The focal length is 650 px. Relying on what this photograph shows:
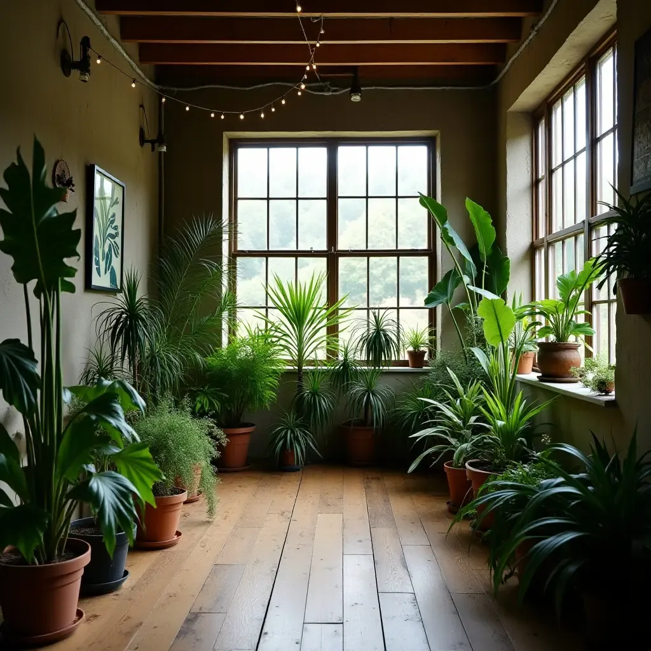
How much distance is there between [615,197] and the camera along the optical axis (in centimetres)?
364

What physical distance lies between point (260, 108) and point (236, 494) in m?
3.24

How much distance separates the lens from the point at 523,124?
17.2ft

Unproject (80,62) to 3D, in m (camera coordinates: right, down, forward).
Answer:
(-1.42, -1.53, 3.79)

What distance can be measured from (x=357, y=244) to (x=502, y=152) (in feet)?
4.79

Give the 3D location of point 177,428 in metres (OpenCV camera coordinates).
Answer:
(-0.81, 0.56, 3.58)

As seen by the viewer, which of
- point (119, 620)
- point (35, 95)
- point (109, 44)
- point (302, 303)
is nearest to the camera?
point (119, 620)

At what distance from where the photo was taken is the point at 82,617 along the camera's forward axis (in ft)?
8.64

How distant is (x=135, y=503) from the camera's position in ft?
11.3

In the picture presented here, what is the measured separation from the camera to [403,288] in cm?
587

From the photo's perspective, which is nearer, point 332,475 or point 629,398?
point 629,398

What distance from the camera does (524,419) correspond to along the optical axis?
3709 millimetres

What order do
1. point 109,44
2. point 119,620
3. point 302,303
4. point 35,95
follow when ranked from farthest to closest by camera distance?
1. point 302,303
2. point 109,44
3. point 35,95
4. point 119,620

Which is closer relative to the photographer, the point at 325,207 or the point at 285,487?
the point at 285,487

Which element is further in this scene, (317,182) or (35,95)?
(317,182)

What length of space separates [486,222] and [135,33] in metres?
2.86

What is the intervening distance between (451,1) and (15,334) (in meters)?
3.44

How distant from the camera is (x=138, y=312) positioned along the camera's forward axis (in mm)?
4227

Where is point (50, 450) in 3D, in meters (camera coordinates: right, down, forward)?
(-1.06, 0.48, 2.51)

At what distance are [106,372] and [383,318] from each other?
7.86 feet

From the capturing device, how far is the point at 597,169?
13.0 feet

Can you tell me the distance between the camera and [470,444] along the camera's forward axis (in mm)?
3957

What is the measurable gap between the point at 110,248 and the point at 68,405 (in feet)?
4.26
